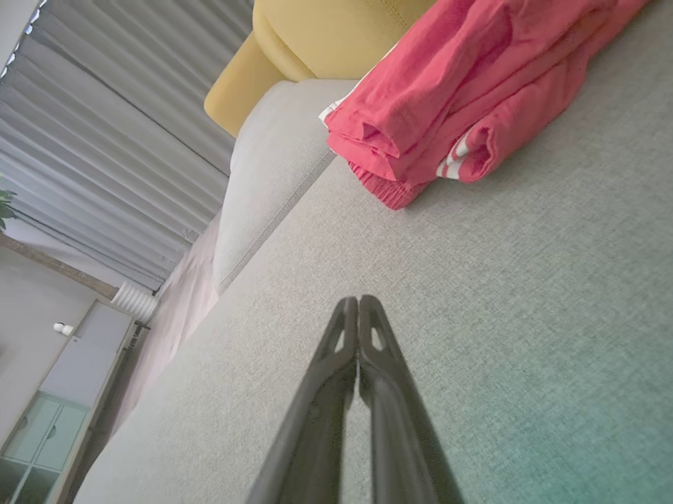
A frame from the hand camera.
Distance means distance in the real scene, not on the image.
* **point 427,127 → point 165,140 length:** 3.96 m
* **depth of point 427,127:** 0.18 m
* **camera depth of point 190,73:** 3.40 m
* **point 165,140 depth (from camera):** 3.58 m
